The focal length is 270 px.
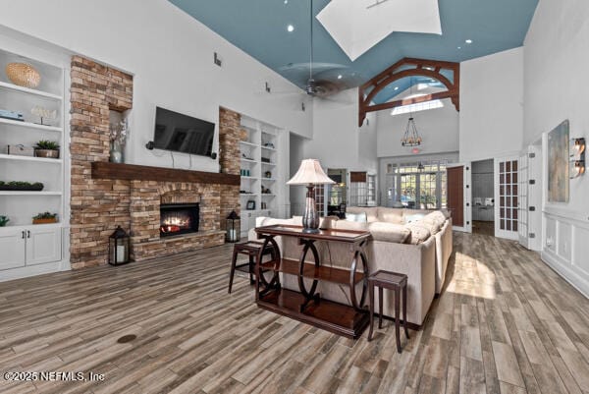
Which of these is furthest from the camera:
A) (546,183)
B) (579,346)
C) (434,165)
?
(434,165)

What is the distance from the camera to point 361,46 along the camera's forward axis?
720 centimetres

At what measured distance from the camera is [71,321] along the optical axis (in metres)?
2.35

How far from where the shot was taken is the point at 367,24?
650 cm

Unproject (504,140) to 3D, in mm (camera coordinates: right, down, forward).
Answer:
(5297, -1414, 6812)

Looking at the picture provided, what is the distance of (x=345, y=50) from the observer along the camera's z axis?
23.2 feet

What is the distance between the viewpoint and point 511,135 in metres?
6.68

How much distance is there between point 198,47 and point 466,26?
5992 millimetres

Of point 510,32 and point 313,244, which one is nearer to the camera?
point 313,244

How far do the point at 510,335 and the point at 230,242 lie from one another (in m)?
5.11

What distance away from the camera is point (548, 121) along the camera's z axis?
14.7ft

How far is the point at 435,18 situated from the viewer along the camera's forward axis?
601 centimetres

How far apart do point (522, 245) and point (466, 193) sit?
7.64 ft

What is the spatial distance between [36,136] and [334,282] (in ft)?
15.1

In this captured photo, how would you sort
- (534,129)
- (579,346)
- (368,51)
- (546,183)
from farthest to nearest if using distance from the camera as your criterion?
(368,51) → (534,129) → (546,183) → (579,346)

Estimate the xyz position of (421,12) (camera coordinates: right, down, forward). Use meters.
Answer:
(2.82, -4.10, 5.99)

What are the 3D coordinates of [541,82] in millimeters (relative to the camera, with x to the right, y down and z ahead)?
(4494, -2090, 4906)

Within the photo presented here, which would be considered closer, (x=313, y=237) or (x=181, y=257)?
(x=313, y=237)

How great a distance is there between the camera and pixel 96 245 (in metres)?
4.15

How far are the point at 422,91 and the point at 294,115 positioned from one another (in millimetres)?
5895

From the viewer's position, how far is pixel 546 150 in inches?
177

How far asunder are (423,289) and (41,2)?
5.67m
